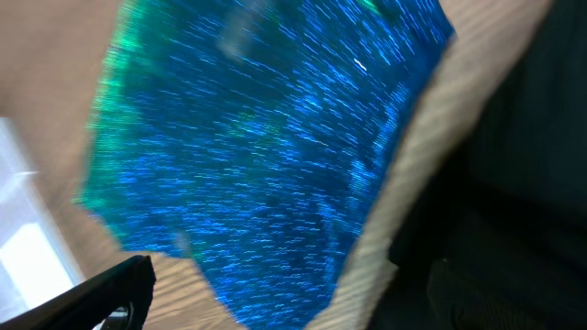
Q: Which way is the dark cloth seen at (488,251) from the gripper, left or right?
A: Going by the photo, right.
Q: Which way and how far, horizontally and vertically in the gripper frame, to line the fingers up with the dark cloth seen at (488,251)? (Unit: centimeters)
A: Move the gripper 11.1 cm right and 4.3 cm down.
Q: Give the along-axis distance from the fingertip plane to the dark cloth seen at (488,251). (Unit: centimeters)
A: Looks like 6.0 cm.
